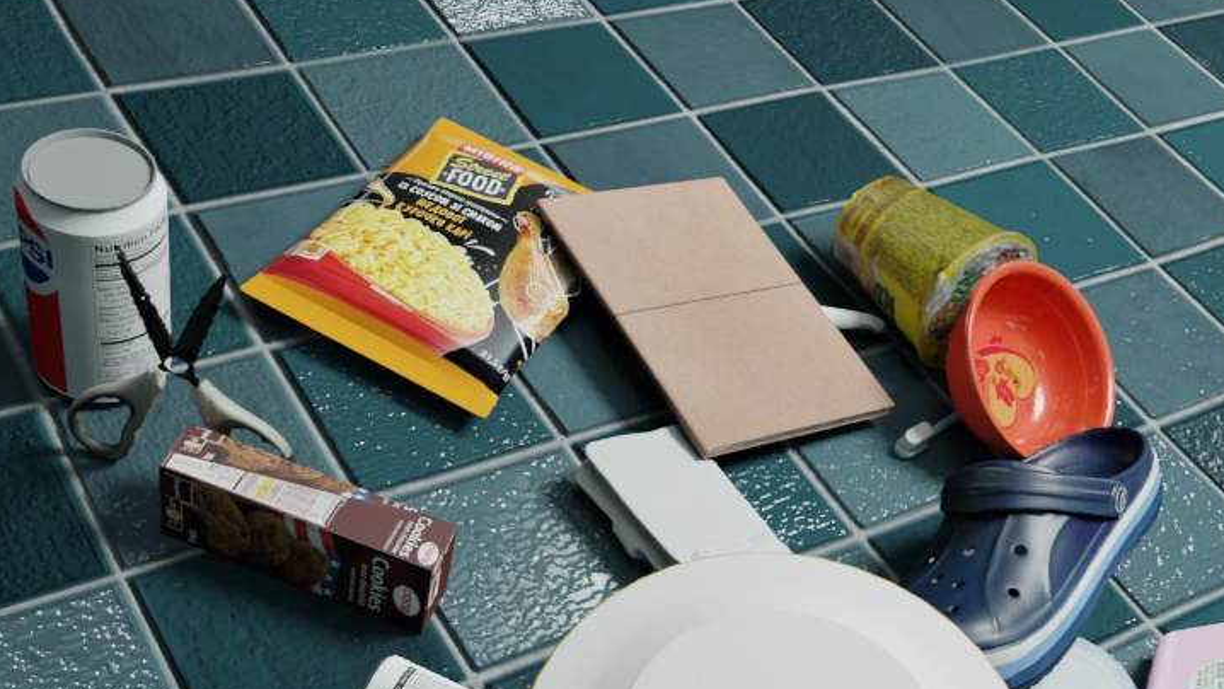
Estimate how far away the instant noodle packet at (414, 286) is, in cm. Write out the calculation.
Opposite edges: (243, 291), (587, 189)
Physical size ≈ 21.7 cm
Apparent size = √((587 − 243)² + (291 − 189)²) = 359 px
Focal length ≈ 1560 px
Depth = focal length × physical size ÷ apparent size = 1560 × 21.7 ÷ 359 = 94.3 cm
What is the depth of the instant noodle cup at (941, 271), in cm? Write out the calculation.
Opposite edges: (848, 199), (967, 305)
Physical size ≈ 10.2 cm
Apparent size = √((967 − 848)² + (305 − 199)²) = 159 px
Depth = focal length × physical size ÷ apparent size = 1560 × 10.2 ÷ 159 = 100.1 cm
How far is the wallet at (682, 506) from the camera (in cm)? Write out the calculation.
Opposite edges: (586, 446), (788, 551)
Physical size ≈ 12.4 cm
Apparent size = √((788 − 586)² + (551 − 446)²) = 228 px
Depth = focal length × physical size ÷ apparent size = 1560 × 12.4 ÷ 228 = 84.8 cm
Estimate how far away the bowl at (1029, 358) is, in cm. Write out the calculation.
Opposite edges: (1027, 261), (1027, 457)
Physical size ≈ 12.0 cm
Apparent size = 457 − 261 = 196 px
Depth = focal length × physical size ÷ apparent size = 1560 × 12.0 ÷ 196 = 95.5 cm
